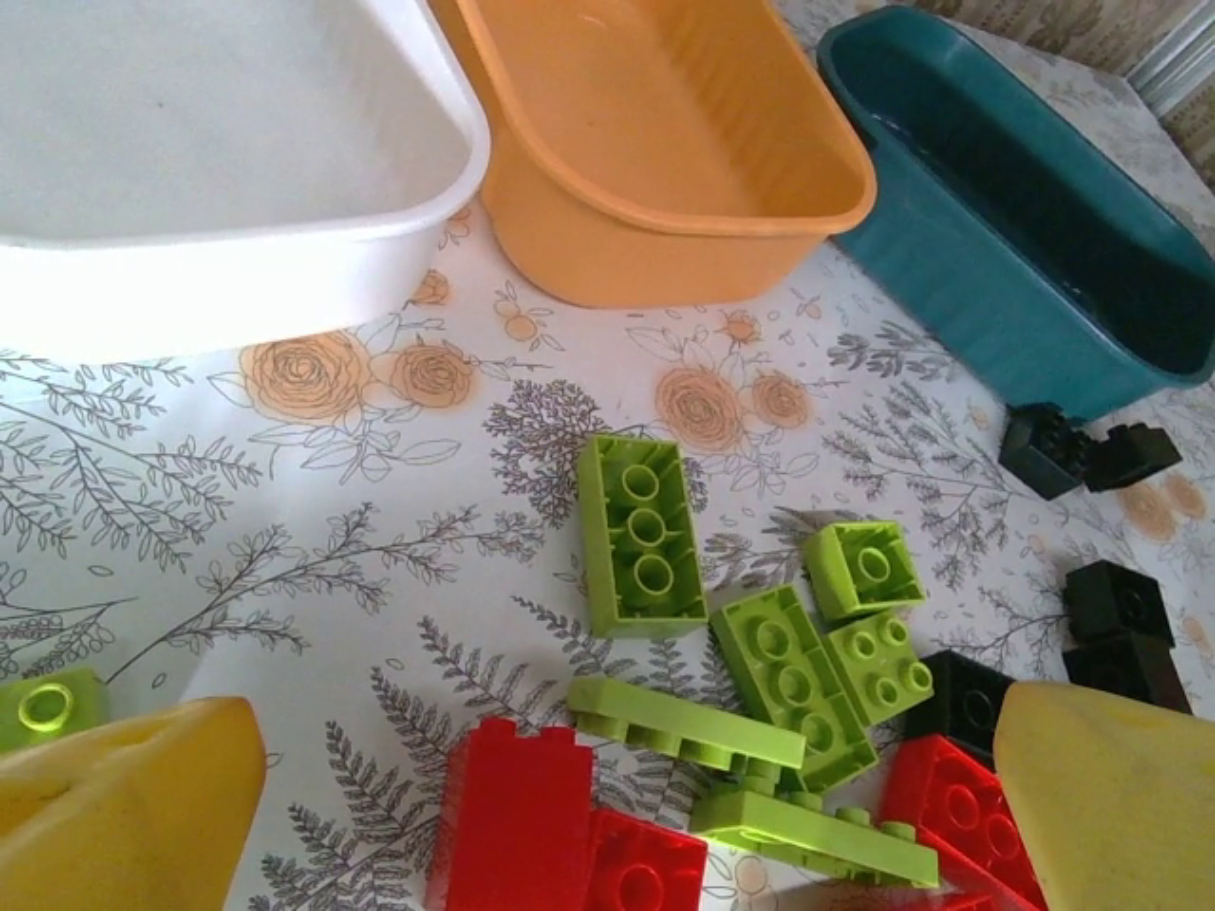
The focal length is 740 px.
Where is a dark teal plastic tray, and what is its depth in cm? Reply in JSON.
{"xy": [1090, 327], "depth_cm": 32.2}
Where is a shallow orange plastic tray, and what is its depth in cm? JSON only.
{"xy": [676, 156], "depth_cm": 36.9}
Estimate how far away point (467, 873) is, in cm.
16.4
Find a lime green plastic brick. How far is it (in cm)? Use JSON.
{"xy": [779, 663], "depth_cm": 24.7}
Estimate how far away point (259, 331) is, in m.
0.23
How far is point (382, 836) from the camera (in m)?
0.19
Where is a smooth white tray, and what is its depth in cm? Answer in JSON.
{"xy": [234, 171], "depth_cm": 26.5}
